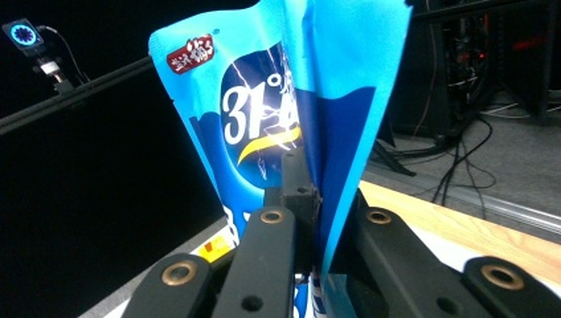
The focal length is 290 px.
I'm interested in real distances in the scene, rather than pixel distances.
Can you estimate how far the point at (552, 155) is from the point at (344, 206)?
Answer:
172.8 cm.
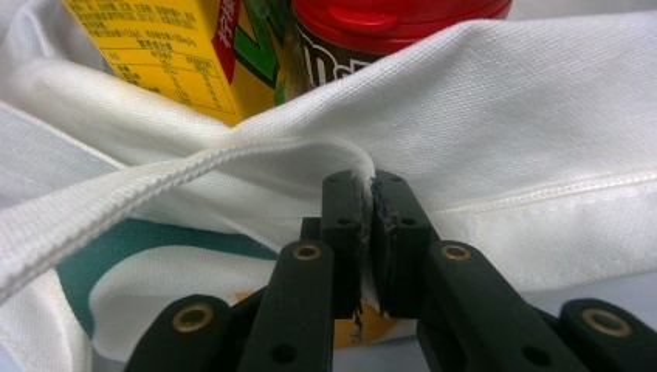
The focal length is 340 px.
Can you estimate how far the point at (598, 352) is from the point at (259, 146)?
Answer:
7.3 cm.
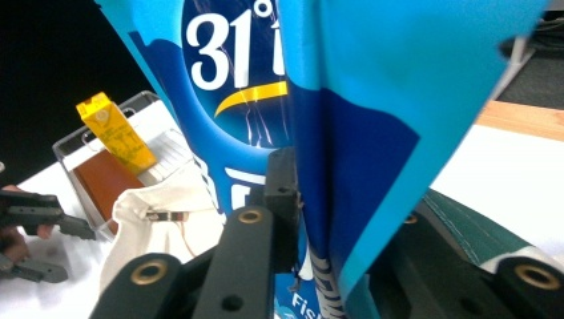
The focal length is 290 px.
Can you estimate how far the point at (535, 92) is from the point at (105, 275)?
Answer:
160.7 cm.
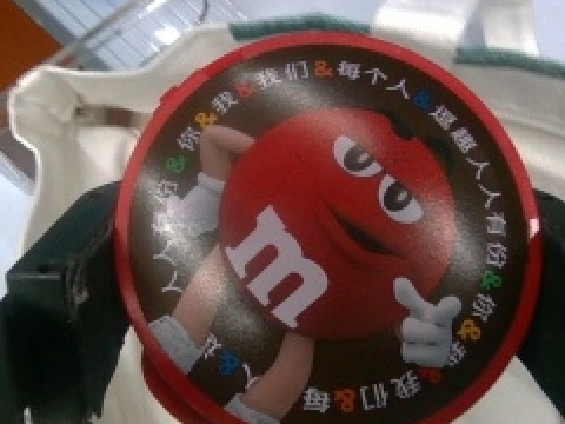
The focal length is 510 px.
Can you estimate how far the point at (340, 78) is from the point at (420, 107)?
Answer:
1.4 cm.
